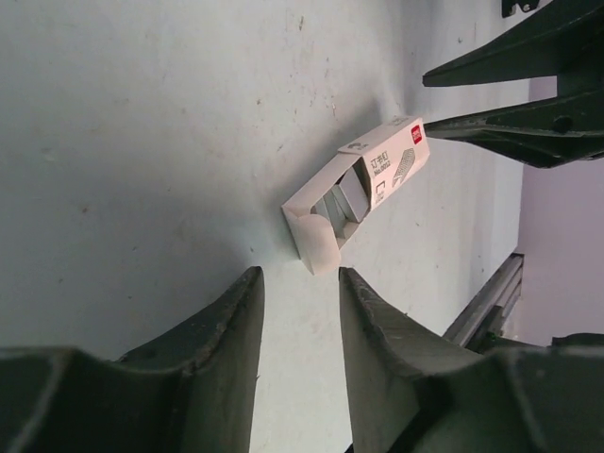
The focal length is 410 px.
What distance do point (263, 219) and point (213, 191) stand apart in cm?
2.7

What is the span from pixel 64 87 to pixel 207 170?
0.046m

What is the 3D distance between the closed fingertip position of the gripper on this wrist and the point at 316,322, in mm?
51

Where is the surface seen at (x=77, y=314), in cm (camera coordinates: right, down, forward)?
(-5.6, 2.2, 10.1)

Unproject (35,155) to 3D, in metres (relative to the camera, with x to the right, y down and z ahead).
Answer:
(-0.060, -0.016, 0.090)

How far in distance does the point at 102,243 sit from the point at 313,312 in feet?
0.353

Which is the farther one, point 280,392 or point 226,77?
point 280,392

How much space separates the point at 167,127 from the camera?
11.7cm

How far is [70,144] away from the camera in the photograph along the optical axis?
0.096 m

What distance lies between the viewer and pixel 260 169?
0.493ft

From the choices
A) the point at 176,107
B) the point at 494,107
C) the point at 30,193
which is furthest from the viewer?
the point at 494,107

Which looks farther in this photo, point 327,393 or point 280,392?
point 327,393

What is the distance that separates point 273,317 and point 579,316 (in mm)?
706

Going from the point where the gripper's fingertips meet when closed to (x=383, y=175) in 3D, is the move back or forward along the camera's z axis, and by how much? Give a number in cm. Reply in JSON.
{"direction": "forward", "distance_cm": 3.9}

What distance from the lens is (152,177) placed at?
0.115 m

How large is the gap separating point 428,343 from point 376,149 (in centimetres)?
11.9

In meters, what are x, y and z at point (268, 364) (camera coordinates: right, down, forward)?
(-0.014, 0.056, 0.165)

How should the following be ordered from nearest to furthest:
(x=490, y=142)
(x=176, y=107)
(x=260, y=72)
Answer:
(x=176, y=107) < (x=260, y=72) < (x=490, y=142)

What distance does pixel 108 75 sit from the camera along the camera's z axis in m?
0.102

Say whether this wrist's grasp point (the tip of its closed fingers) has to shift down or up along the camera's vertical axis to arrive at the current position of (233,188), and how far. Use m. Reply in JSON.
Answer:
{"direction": "up", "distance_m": 0.031}

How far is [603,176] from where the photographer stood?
617 millimetres

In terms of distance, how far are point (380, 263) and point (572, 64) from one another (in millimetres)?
153

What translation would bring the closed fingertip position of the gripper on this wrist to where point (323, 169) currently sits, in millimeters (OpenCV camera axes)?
(10, -43, 29)

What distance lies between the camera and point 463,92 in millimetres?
347

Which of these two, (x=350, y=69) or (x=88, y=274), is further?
(x=350, y=69)

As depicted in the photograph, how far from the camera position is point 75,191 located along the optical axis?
0.098m

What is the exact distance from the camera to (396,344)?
0.077 m
